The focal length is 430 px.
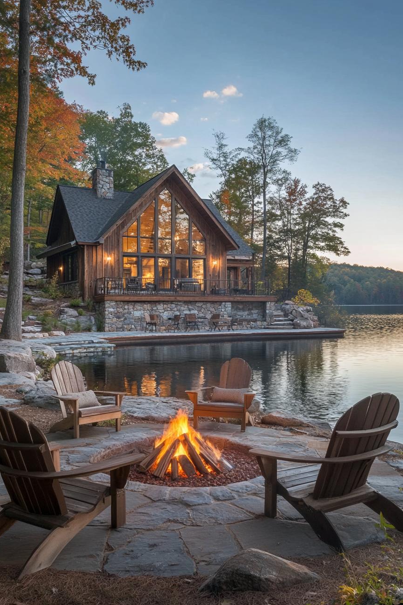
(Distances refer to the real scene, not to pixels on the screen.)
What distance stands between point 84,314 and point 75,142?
9951 millimetres

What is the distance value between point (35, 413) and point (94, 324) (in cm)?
1489

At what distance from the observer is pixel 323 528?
2.63 metres

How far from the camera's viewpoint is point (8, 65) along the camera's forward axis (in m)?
13.4

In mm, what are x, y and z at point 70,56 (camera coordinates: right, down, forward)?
(-3796, -7119, 12461)

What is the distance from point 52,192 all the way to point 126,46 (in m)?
16.6

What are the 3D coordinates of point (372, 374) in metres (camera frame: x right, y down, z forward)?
(4.61, 1.93, 11.54)

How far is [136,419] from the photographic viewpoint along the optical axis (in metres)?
6.13

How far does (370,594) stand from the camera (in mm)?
1555

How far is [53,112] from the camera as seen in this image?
67.7ft

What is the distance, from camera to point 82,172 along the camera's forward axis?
2957 centimetres

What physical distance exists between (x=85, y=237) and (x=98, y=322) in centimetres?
464

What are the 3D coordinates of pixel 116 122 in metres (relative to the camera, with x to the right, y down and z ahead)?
(-7.17, -15.12, 36.12)

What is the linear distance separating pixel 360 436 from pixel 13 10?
46.8 feet

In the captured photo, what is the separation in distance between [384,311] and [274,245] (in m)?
27.0

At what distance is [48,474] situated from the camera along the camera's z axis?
2304mm

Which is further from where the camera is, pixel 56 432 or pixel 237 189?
pixel 237 189

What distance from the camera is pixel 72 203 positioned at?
78.4 ft

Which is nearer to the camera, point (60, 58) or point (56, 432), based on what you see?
point (56, 432)

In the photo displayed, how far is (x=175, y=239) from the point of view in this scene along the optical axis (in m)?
24.8

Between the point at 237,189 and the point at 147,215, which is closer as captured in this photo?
the point at 147,215

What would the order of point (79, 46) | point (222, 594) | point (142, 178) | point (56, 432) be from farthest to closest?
1. point (142, 178)
2. point (79, 46)
3. point (56, 432)
4. point (222, 594)

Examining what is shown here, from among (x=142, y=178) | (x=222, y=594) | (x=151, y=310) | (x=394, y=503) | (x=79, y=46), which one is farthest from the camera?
(x=142, y=178)
